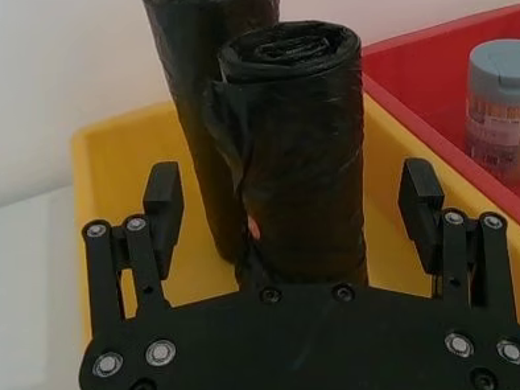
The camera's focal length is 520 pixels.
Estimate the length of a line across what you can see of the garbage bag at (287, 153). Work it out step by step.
Actual span ≈ 4.8 cm
Edge pixels: (224, 155), (360, 152)
Apparent span = sqrt((360 - 224)^2 + (155 - 152)^2) = 136 px
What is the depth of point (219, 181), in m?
0.267
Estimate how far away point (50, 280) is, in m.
0.322
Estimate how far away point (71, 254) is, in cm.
34.0
